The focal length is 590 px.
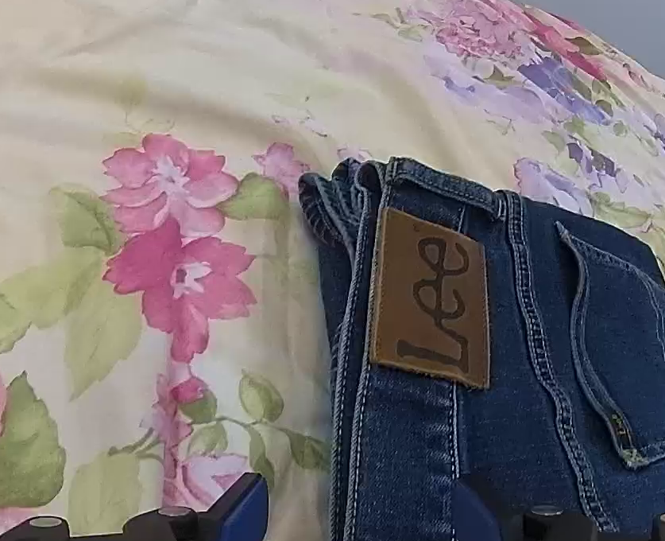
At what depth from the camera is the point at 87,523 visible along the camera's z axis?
16.5 centimetres

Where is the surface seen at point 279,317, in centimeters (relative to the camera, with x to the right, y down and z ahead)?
(-2.3, 2.0, 25.7)

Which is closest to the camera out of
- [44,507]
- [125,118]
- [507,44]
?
[44,507]

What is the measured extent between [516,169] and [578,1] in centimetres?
170.7

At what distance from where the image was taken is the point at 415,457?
0.200 m

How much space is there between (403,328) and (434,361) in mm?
18

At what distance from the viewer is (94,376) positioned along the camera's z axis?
0.650 feet

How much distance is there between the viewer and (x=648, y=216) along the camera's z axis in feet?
1.438

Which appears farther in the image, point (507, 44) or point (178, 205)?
point (507, 44)

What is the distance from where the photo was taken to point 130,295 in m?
0.223

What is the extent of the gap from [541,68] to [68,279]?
0.535m

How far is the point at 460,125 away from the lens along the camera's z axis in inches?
16.36

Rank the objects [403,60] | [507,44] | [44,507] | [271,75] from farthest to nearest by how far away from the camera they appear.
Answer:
[507,44], [403,60], [271,75], [44,507]

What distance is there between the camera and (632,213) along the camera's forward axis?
1.428 ft

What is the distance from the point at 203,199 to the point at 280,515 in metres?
0.158

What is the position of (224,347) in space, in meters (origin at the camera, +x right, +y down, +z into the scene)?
(-0.044, 0.030, 0.235)

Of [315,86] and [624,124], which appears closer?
[315,86]

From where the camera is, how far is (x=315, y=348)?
0.829ft

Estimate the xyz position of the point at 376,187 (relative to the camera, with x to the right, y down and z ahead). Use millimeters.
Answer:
(21, -40, 285)

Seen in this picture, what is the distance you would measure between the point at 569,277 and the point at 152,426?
21.8cm

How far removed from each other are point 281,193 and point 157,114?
0.268 ft

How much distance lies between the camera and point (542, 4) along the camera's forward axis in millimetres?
1733
